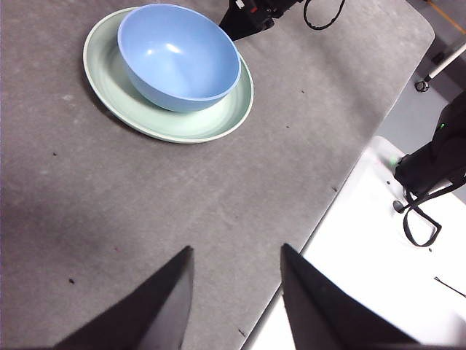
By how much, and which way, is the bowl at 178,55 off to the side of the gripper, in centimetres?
8 centimetres to the left, roughly.
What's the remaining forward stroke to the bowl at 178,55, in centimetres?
35 centimetres.
